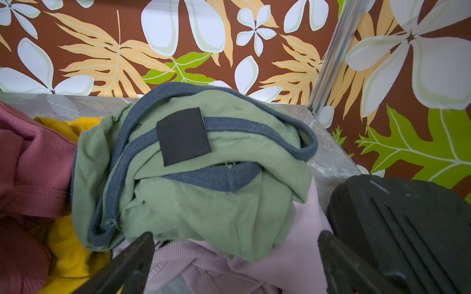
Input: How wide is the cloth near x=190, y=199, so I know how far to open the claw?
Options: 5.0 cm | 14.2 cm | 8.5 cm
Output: 14.2 cm
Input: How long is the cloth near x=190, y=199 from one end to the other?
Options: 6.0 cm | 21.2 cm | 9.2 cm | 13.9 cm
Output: 21.2 cm
